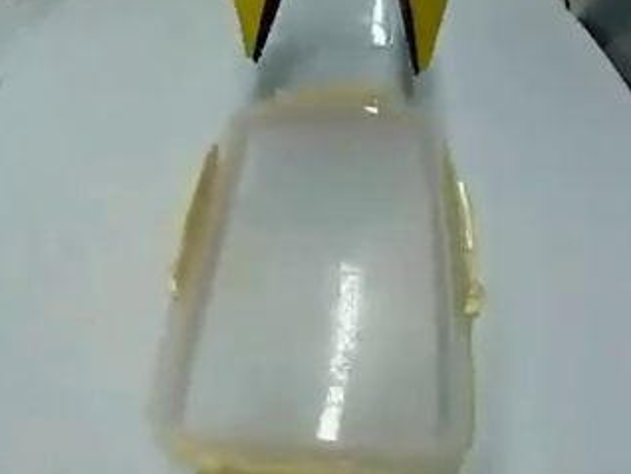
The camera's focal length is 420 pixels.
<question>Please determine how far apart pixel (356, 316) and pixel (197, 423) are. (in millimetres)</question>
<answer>69 mm</answer>
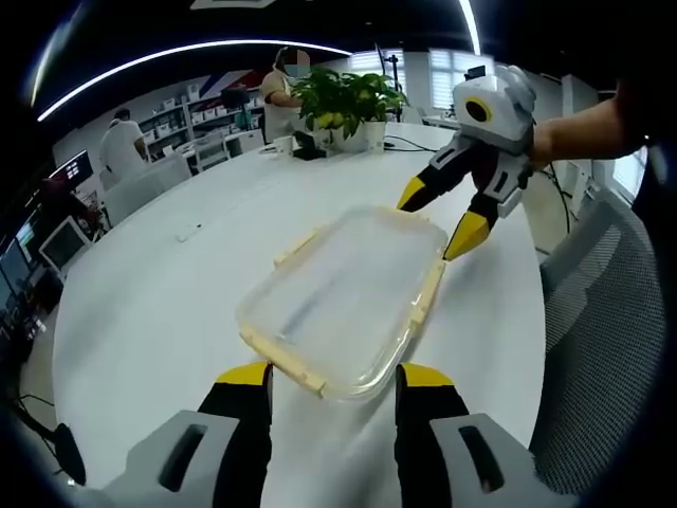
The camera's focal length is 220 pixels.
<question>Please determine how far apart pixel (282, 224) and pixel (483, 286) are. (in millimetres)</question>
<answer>308 mm</answer>
